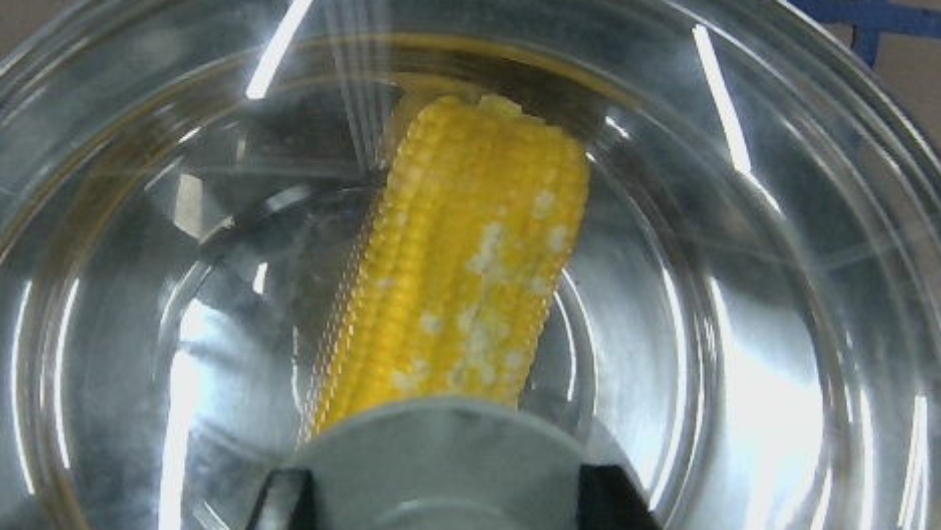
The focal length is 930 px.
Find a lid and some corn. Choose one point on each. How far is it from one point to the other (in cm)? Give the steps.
Lid: pixel (77, 322), depth ≈ 24.8 cm
Corn: pixel (474, 229), depth ≈ 22.9 cm
Difference in the image plane ≈ 10.7 cm
Depth difference = 24.8 - 22.9 = 1.9 cm
Straight-line distance = sqrt(difference in the image plane^2 + depth difference^2) = sqrt(10.7^2 + 1.9^2) = 10.9 cm
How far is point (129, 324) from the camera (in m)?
0.264
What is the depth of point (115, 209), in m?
0.234
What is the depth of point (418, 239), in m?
0.232
